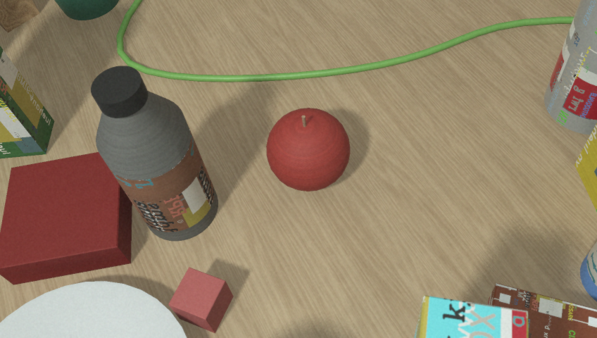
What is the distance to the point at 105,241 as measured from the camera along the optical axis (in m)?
0.405

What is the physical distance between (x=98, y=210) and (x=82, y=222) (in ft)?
0.044

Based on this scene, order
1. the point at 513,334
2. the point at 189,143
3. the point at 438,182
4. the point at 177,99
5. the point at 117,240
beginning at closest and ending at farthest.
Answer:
the point at 513,334 → the point at 189,143 → the point at 117,240 → the point at 438,182 → the point at 177,99

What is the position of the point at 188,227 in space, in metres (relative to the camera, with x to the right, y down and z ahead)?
(-0.082, 0.044, 0.420)

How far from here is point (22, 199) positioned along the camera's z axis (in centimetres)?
43.3

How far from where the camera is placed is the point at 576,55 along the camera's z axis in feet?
1.316

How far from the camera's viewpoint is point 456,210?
0.424 meters

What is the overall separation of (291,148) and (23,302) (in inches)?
8.95

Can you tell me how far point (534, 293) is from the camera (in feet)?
1.161

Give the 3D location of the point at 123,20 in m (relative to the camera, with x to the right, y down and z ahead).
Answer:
(-0.178, -0.151, 0.575)

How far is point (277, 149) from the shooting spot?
41.1 cm

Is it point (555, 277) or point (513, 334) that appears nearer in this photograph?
point (513, 334)

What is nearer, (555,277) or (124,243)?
(555,277)

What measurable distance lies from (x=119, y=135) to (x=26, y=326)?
0.159 metres

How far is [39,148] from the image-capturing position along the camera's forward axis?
1.596ft

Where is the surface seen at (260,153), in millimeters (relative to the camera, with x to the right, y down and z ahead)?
(-32, -13, 472)

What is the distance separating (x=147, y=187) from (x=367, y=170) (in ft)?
0.573

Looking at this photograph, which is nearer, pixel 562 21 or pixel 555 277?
pixel 555 277

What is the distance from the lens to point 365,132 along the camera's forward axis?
1.552 ft

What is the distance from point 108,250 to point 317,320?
15.6 centimetres

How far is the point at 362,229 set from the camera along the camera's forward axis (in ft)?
1.386

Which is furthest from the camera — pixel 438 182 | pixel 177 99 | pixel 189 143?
pixel 177 99

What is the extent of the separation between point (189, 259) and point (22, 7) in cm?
35.4
